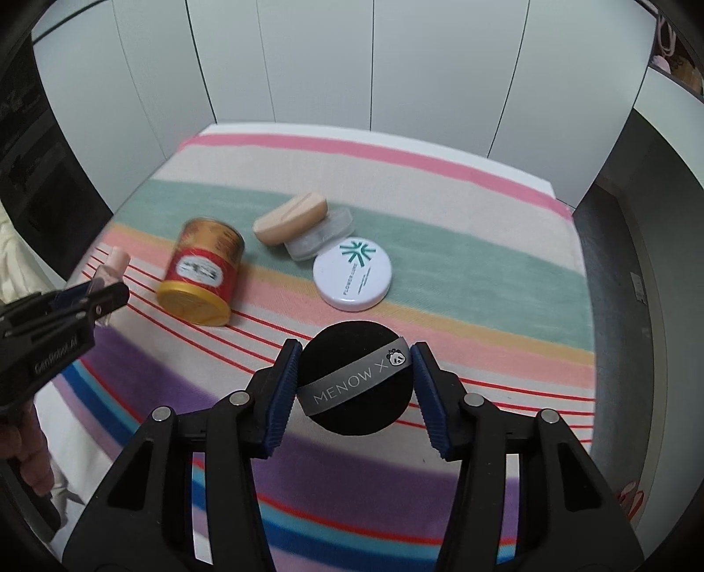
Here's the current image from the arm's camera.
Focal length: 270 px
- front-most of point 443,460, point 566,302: point 443,460
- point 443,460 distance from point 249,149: 384 millimeters
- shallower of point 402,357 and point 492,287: point 402,357
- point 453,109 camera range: 760 millimeters
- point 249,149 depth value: 309 millimeters
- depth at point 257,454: 63 millimeters
